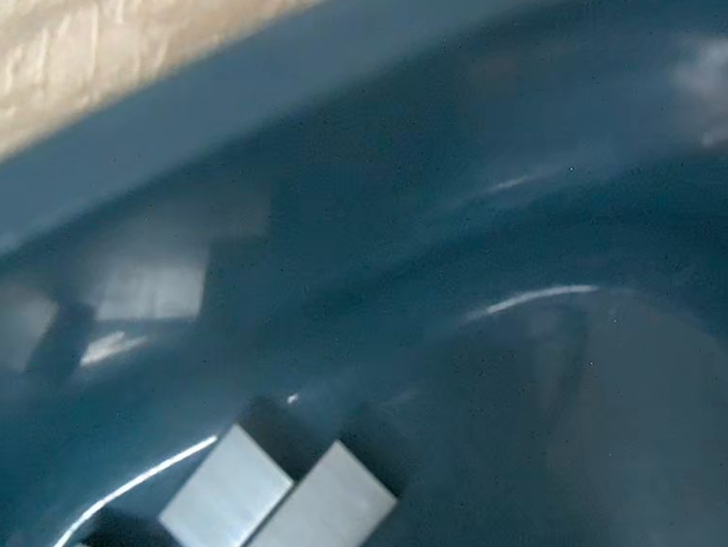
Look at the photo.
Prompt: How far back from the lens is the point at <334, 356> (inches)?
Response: approximately 3.9 in

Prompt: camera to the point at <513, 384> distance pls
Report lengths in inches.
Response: approximately 3.7 in

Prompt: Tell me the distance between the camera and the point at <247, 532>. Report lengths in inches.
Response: approximately 3.8 in

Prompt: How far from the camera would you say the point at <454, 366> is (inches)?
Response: approximately 3.8 in

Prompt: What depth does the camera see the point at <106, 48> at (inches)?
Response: approximately 4.5 in

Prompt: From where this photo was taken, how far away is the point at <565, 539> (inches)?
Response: approximately 3.6 in

